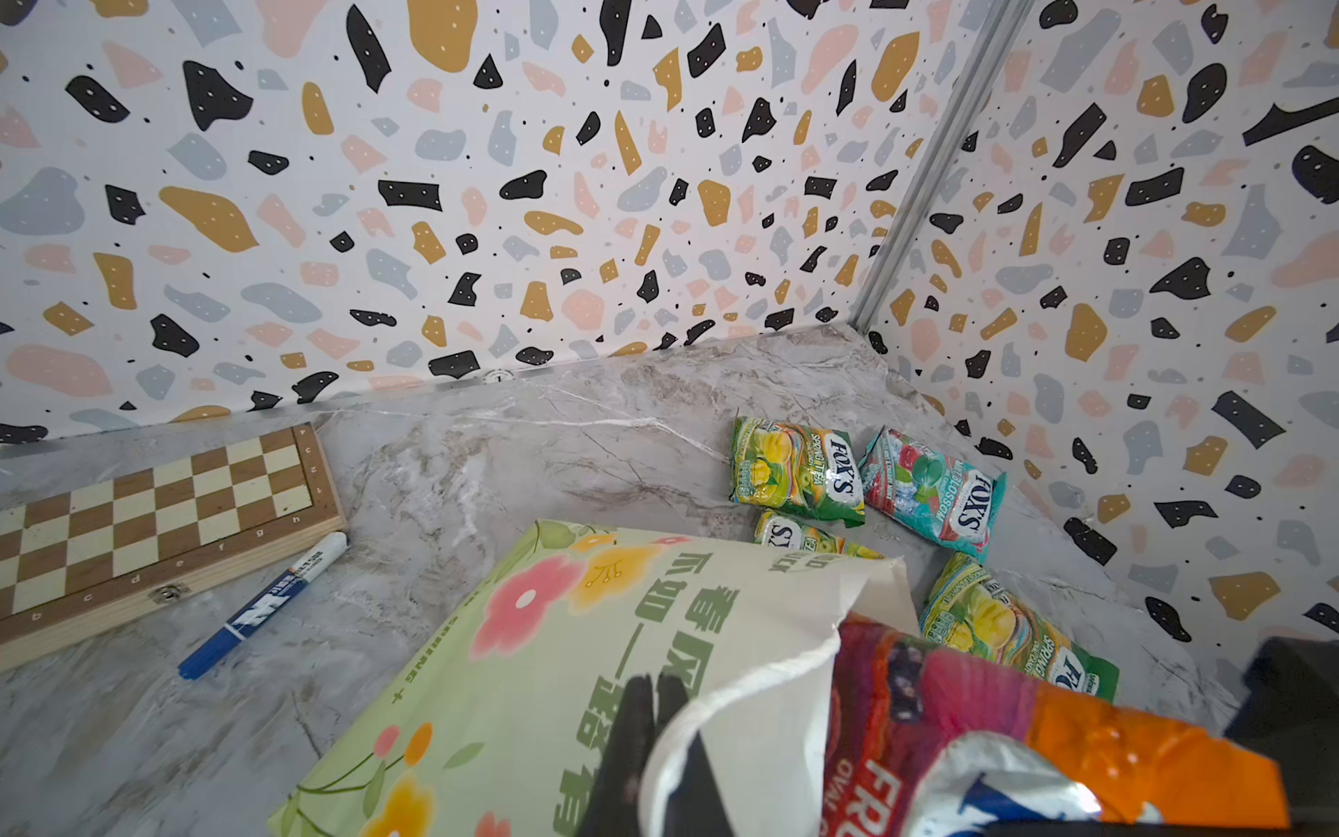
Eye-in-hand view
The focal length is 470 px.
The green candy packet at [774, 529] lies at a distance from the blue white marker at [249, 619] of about 0.441 meters.
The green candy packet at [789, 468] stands 0.038 meters high.
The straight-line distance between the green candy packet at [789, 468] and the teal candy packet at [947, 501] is 0.178 meters.
